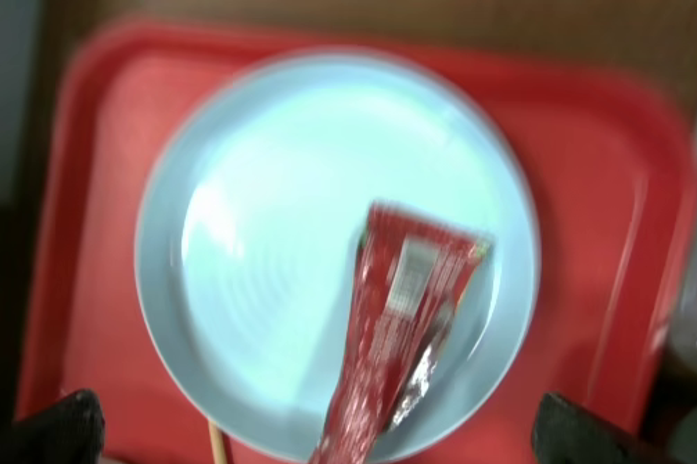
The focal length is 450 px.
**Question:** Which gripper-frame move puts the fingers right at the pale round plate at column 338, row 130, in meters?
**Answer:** My fingers reach the pale round plate once I move 0.009 meters to the right, 0.032 meters up and 0.151 meters forward.

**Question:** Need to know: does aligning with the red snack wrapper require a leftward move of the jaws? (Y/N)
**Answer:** N.

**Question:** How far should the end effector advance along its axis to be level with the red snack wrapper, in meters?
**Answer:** Along where the gripper points, the separation between its tips and the red snack wrapper is 0.114 meters.

